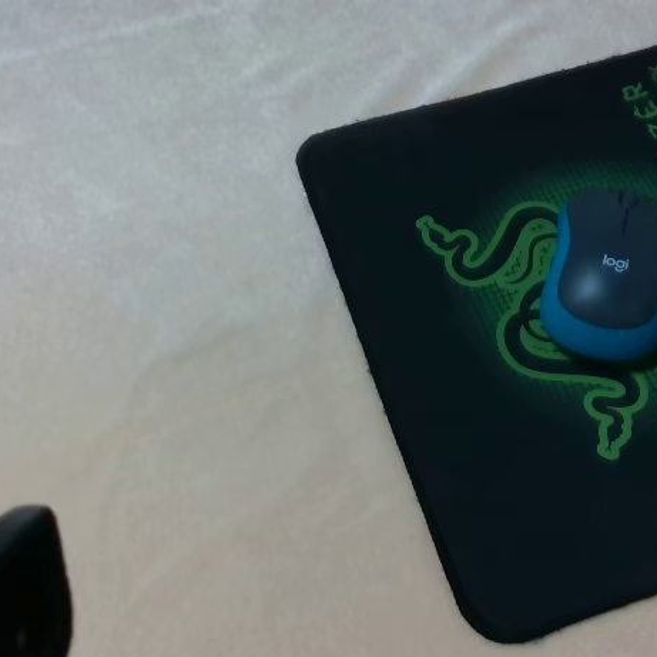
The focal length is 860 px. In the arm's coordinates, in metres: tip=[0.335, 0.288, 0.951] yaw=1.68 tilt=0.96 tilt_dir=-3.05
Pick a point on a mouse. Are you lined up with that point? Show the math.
Mouse: at (619, 248)
Spot straight below the gripper: below the picture
Offset right in the picture ≈ 0.102 m
Offset up in the picture ≈ 0.194 m
Picture right, in the arm's axes = (cos(yaw), sin(yaw)) = (cos(1.68), sin(1.68)) = (-0.109, 0.994)
Picture up, in the arm's axes = (-sin(yaw), cos(yaw)) = (-0.994, -0.109)
Move = offset right · picture right + offset up · picture up = 0.102 · (-0.109, 0.994) + 0.194 · (-0.994, -0.109) = (-0.204, 0.080) m
Target = tip + move = (0.335, 0.288) + (-0.204, 0.080) = (0.131, 0.368) m
Distance to move = √((-0.204)² + 0.080²) = 0.219 m
Lined up (within 0.02 m)? 0.219 ≥ 0.02, so no
